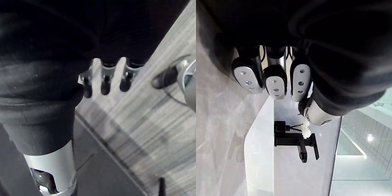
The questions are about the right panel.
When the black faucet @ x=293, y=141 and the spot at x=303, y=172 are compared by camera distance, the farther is the spot at x=303, y=172.
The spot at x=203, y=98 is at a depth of 8 cm.
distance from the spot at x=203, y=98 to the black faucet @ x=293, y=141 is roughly 42 cm
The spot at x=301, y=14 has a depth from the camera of 5 cm.
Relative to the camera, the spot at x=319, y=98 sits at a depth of 8 cm.
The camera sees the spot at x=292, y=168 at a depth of 59 cm.
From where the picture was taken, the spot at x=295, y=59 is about 8 cm away.
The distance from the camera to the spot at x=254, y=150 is 41 cm.
